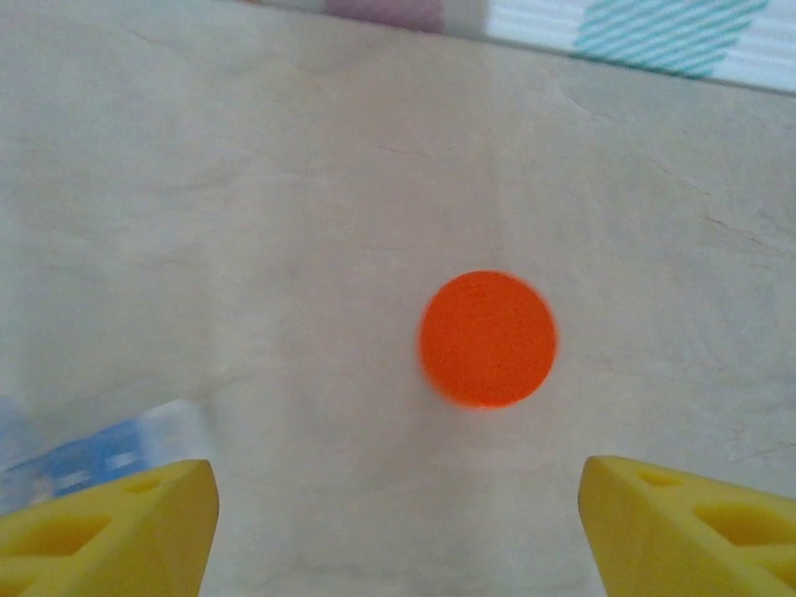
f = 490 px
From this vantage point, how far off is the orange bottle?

178 millimetres

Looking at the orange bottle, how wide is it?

50 millimetres

